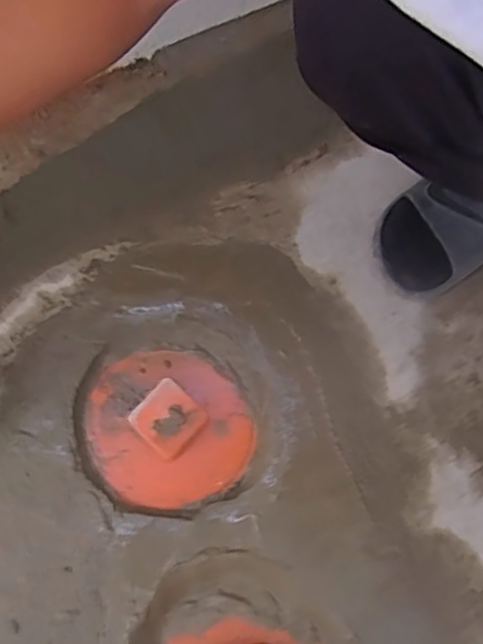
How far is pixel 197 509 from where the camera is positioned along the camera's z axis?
536mm

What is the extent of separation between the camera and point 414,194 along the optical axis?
1.955 feet

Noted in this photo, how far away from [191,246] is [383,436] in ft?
0.89

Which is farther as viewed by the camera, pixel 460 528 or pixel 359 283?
pixel 359 283

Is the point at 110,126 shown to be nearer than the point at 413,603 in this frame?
No

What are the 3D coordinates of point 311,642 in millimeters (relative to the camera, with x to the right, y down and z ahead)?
(63, 292, 524)

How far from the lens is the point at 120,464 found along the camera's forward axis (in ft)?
1.78

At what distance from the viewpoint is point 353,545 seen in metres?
0.53

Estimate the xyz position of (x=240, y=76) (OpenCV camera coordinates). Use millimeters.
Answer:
(-2, -292, 681)

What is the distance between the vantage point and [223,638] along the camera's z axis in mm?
521

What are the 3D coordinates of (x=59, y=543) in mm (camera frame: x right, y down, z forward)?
(-165, 200, 507)

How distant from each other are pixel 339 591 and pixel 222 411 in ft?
0.63

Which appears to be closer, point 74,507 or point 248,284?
point 74,507

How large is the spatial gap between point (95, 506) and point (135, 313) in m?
0.19

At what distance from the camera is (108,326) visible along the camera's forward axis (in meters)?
0.57

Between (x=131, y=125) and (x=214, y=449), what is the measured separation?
0.37 meters

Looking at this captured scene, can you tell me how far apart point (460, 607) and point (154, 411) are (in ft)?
1.07

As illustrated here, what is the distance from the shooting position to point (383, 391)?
1.884 feet

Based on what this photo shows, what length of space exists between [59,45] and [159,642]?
1.619ft

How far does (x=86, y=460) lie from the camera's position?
0.54m

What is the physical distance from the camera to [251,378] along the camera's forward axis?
57.2 centimetres
